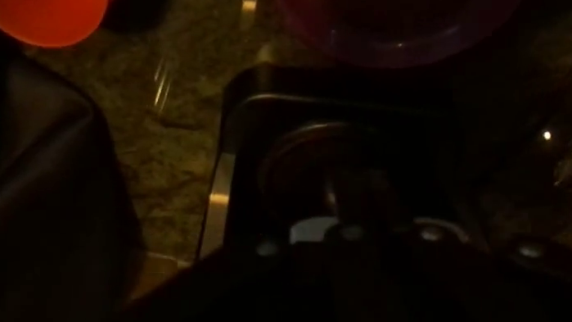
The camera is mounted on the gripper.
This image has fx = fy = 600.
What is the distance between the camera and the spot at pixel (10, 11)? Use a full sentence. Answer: The spot at pixel (10, 11) appears at a camera distance of 0.342 m.
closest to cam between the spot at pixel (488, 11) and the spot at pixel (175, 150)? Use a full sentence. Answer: Out of the spot at pixel (488, 11) and the spot at pixel (175, 150), closest to the camera is the spot at pixel (488, 11).
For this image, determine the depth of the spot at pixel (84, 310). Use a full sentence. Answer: The depth of the spot at pixel (84, 310) is 0.511 m.
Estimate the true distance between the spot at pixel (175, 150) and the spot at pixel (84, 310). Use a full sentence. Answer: Taking depth into account, the spot at pixel (175, 150) and the spot at pixel (84, 310) are 0.162 m apart.
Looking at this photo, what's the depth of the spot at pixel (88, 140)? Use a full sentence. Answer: The spot at pixel (88, 140) has a depth from the camera of 0.513 m.
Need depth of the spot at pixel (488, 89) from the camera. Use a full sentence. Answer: Relative to the camera, the spot at pixel (488, 89) sits at a depth of 0.512 m.
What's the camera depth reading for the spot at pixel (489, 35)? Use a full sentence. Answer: From the lens, the spot at pixel (489, 35) is about 0.480 m away.
